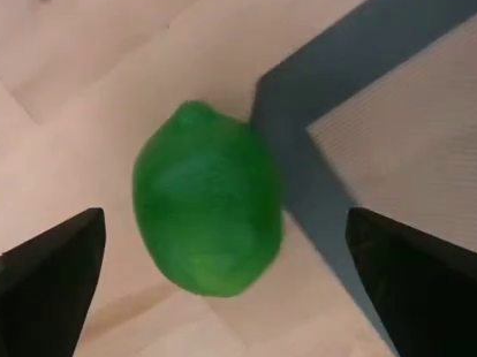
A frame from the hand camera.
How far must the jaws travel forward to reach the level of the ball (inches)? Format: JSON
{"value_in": 0.2}
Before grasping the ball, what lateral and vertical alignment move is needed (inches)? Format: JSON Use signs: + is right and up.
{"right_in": -0.2, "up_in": 0.3}
